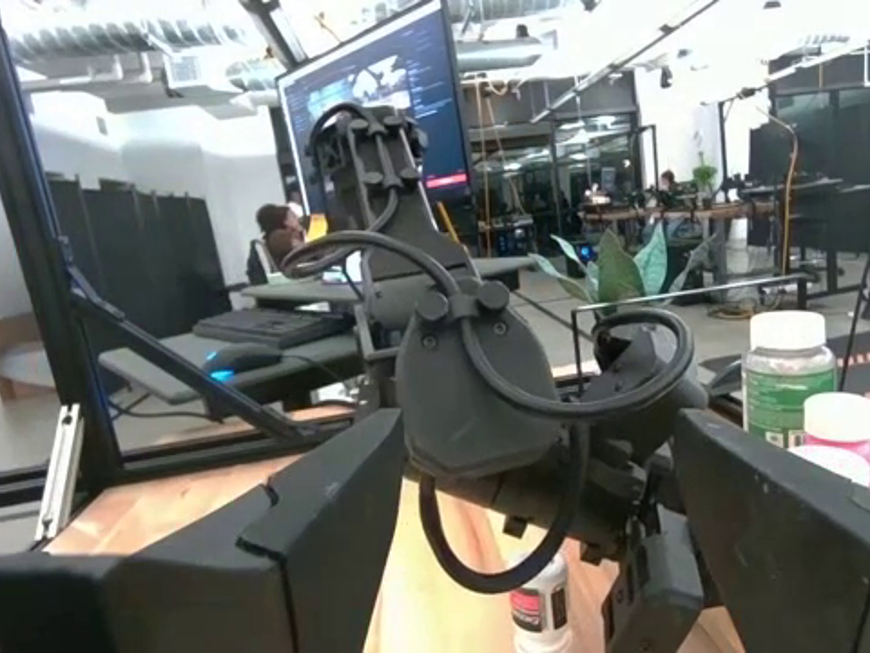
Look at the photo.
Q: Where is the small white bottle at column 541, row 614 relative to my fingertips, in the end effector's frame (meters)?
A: It's 0.017 meters to the right, 0.204 meters down and 0.150 meters forward.
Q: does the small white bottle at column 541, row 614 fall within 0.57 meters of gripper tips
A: Yes.
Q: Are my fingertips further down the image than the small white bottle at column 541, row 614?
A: No.
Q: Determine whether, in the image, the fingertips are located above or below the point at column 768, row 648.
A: In the image, the fingertips are above the point at column 768, row 648.
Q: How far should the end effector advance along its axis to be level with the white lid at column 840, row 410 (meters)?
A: Roughly 0.215 meters ahead of the tips.
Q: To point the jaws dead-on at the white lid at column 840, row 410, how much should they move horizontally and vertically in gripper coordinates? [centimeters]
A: The alignment correction needed for the white lid at column 840, row 410 in gripper coordinates is 19.9 centimeters to the right and 11.3 centimeters down.
